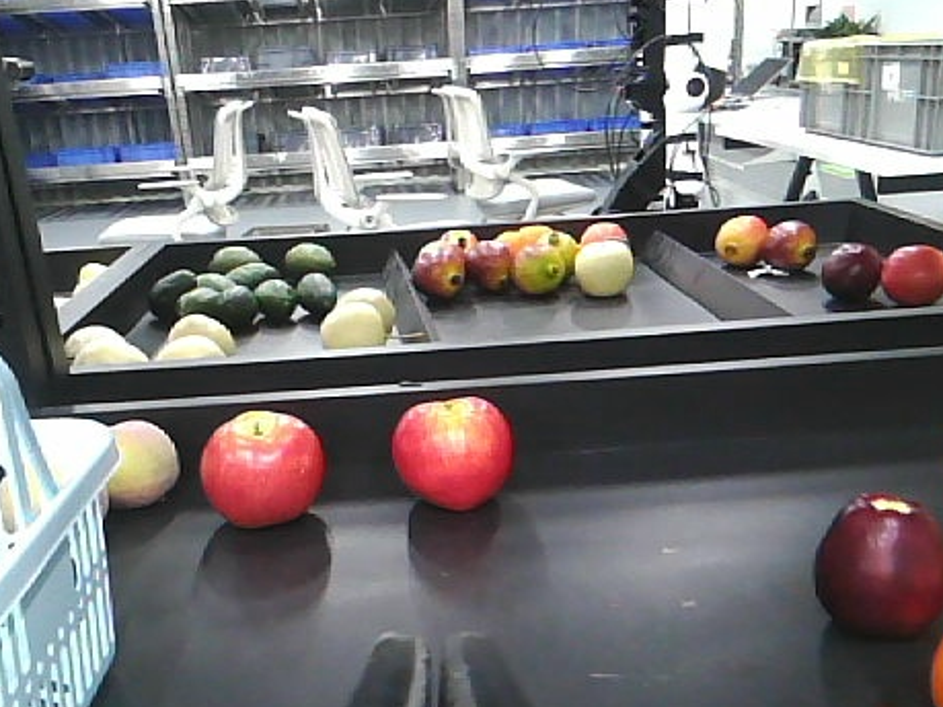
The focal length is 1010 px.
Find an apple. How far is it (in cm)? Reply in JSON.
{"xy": [261, 459], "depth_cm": 78.0}
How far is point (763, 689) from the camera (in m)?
0.575
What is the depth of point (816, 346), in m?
1.019
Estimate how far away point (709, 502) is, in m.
0.810
